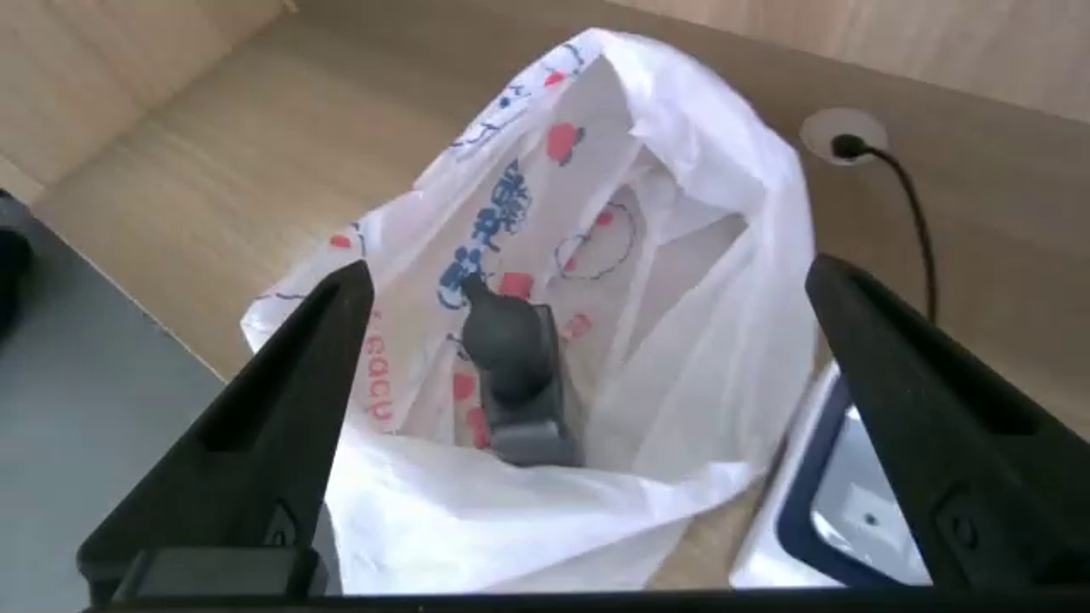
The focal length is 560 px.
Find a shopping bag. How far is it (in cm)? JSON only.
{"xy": [610, 196], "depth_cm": 39.5}
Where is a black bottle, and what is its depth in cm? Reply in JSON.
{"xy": [508, 331], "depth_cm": 21.4}
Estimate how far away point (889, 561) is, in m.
0.22
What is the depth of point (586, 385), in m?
0.34
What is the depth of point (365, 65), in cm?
55.6
